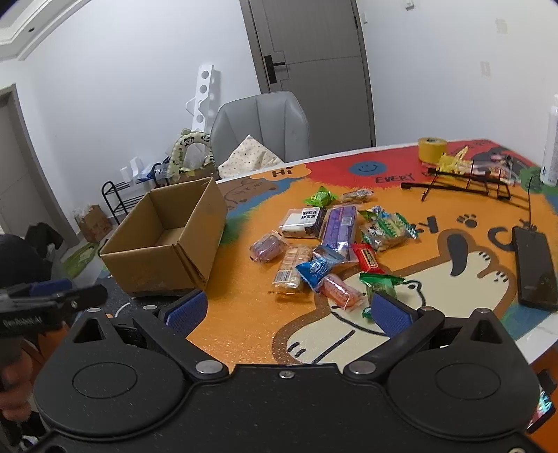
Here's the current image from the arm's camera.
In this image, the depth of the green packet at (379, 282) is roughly 27 cm.
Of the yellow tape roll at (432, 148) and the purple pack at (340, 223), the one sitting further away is the yellow tape roll.
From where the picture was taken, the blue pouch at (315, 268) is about 32 cm away.
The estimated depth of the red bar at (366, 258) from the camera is 34 cm.
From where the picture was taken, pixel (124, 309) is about 37 cm away.
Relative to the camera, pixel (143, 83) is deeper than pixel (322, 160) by 96 cm.
